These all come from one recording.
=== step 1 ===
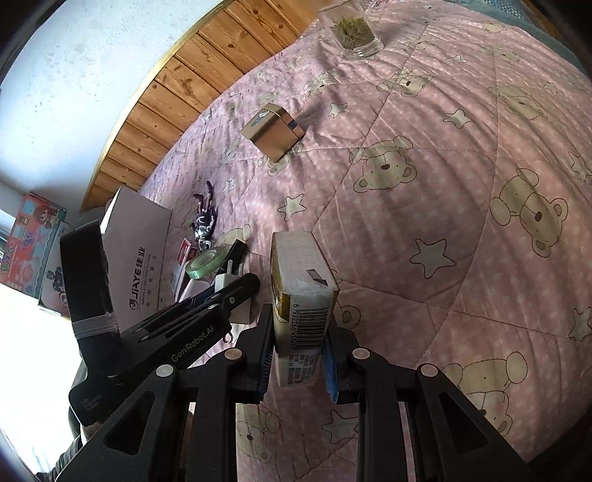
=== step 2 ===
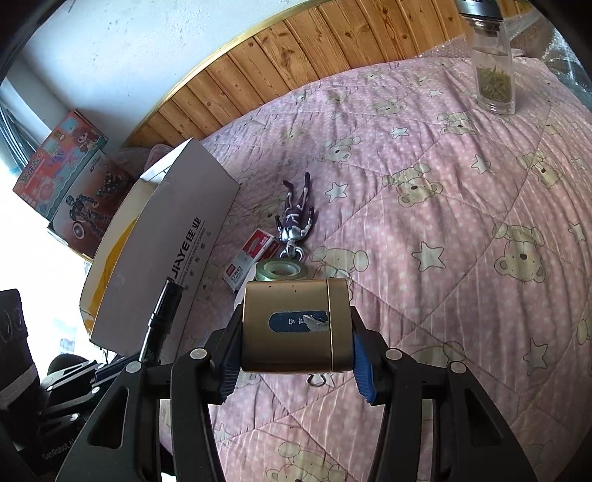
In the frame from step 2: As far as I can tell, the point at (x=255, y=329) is 9.9 centimeters from the camera.
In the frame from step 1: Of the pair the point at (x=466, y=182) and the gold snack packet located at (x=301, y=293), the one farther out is the point at (x=466, y=182).
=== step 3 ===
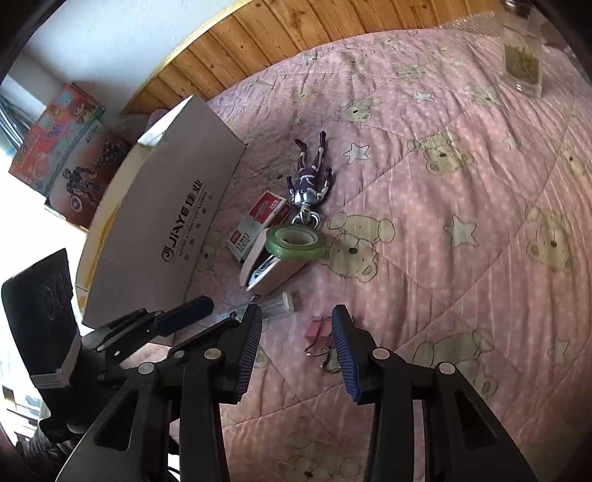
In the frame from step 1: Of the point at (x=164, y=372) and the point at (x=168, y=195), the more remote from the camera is the point at (x=168, y=195).
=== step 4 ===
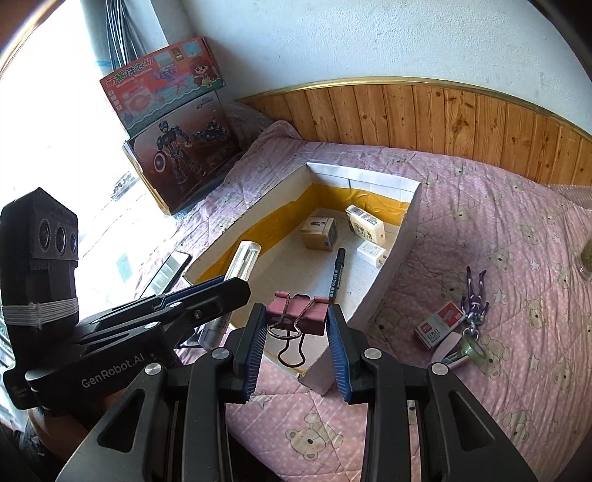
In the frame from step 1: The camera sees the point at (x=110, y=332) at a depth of 8.6 centimeters.
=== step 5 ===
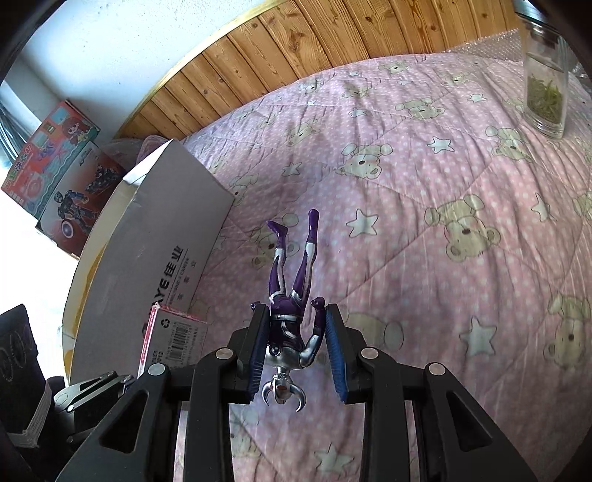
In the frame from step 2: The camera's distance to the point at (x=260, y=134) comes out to 45.0 centimeters.
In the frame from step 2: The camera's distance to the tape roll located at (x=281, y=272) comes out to 20.1 centimeters.
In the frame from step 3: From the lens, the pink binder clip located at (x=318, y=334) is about 16.2 centimeters away.
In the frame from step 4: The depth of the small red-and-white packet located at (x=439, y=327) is 24.3 centimeters.
